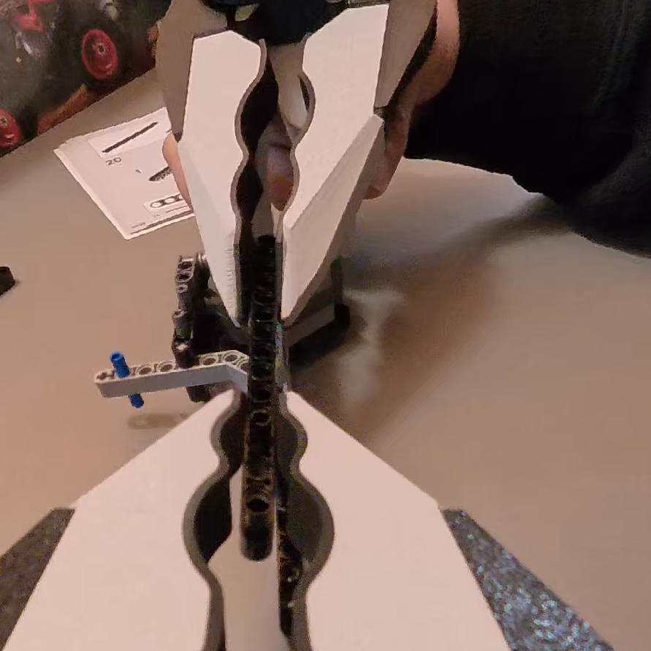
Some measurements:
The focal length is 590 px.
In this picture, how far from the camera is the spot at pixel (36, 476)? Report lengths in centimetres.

20.2 centimetres.

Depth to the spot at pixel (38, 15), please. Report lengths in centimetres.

40.0 centimetres.

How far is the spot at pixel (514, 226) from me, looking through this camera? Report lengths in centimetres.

33.0 centimetres.

